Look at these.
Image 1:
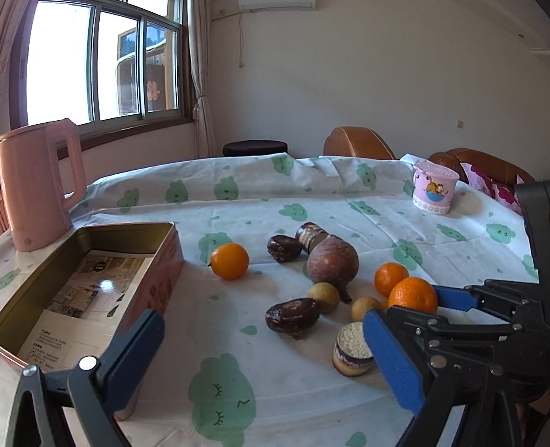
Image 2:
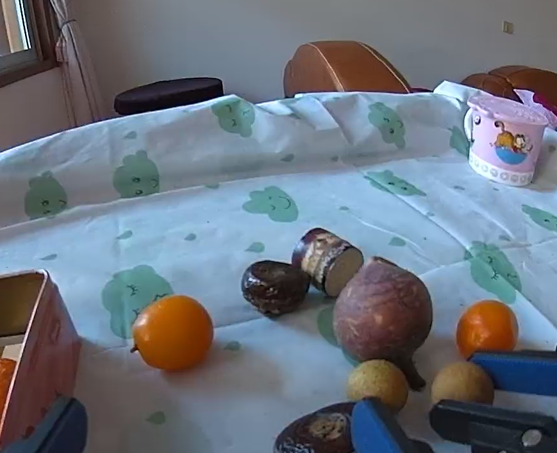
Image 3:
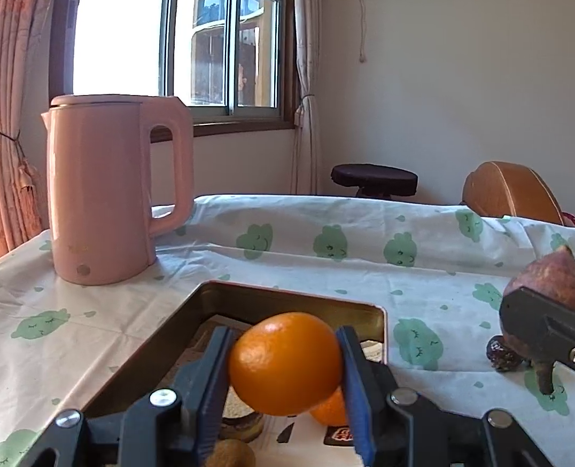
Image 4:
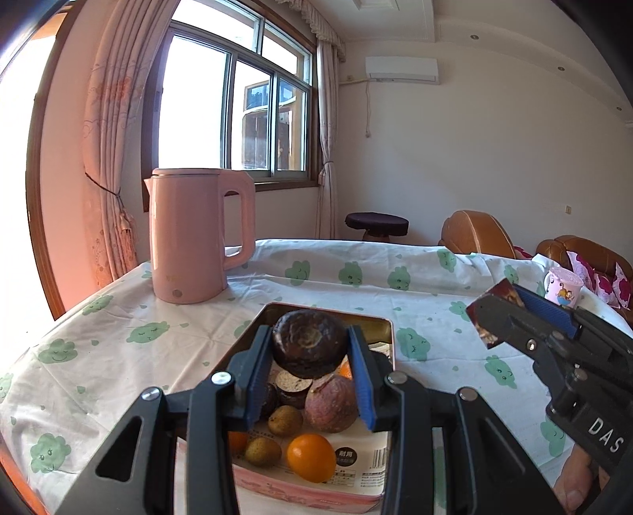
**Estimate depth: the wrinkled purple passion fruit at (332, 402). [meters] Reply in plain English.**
The wrinkled purple passion fruit at (332, 402) lies at roughly 0.157 metres from the camera.

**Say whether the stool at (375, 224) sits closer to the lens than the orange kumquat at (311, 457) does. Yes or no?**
No

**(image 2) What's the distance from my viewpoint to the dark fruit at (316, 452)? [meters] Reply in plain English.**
Along the camera's viewing axis, the dark fruit at (316, 452) is 0.118 metres out.

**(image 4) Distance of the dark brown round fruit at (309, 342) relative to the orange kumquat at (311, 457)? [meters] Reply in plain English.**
Measured point to point, the orange kumquat at (311, 457) and the dark brown round fruit at (309, 342) are 0.096 metres apart.

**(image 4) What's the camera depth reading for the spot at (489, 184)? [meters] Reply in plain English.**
Looking through the camera, the spot at (489, 184) is about 1.890 metres away.

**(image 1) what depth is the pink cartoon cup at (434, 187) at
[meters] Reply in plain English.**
The pink cartoon cup at (434, 187) sits 0.389 metres from the camera.

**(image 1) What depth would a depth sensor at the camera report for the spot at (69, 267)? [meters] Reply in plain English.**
The spot at (69, 267) sits 0.215 metres from the camera.

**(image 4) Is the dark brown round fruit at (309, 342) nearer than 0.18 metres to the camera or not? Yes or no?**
Yes

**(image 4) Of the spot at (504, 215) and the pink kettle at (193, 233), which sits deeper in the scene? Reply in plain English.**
For the spot at (504, 215) versus the pink kettle at (193, 233), the deeper object is the spot at (504, 215).

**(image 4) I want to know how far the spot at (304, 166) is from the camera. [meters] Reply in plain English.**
The range from the camera to the spot at (304, 166) is 2.231 metres.

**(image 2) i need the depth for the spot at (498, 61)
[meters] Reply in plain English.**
The depth at the spot at (498, 61) is 2.387 metres.

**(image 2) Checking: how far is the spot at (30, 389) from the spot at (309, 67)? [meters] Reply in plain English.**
Between the spot at (30, 389) and the spot at (309, 67), the distance is 1.633 metres.

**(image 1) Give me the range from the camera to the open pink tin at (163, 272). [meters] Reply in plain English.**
The photo places the open pink tin at (163, 272) at a depth of 0.199 metres.

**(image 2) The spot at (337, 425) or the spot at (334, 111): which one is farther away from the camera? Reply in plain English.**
In terms of distance to the camera, between the spot at (337, 425) and the spot at (334, 111) the larger belongs to the spot at (334, 111).

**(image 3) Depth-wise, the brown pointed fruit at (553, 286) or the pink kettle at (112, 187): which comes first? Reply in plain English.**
Of the brown pointed fruit at (553, 286) and the pink kettle at (112, 187), the lower depth value goes to the brown pointed fruit.

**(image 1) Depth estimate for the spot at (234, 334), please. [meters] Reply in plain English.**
The spot at (234, 334) sits 0.174 metres from the camera.

